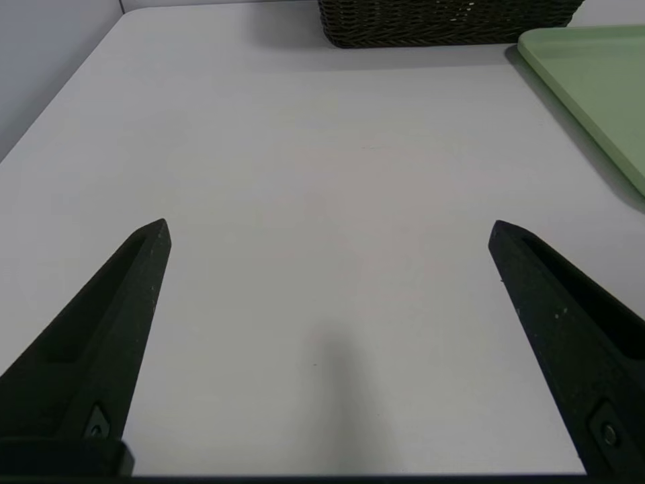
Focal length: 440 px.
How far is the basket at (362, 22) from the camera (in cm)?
43.1
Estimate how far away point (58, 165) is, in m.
0.32
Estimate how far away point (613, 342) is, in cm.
7.9
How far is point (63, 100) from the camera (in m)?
0.39
